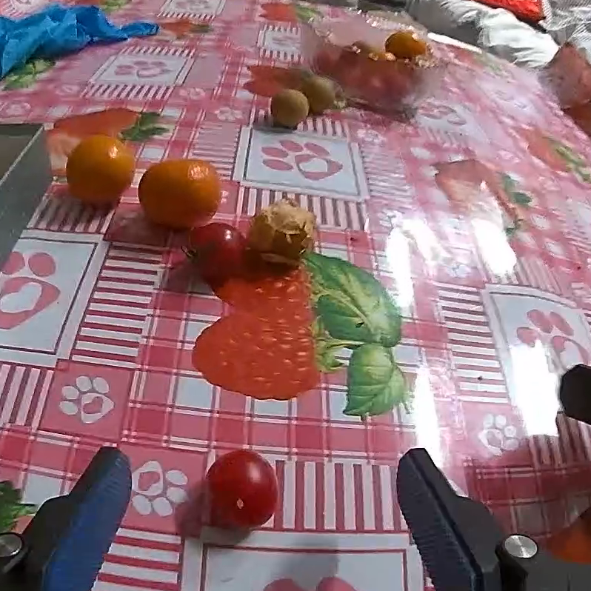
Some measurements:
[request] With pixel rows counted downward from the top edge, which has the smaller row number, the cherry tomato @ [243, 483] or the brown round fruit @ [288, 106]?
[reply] the brown round fruit
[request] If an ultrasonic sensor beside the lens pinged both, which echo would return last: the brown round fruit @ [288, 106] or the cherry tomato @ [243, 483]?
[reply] the brown round fruit
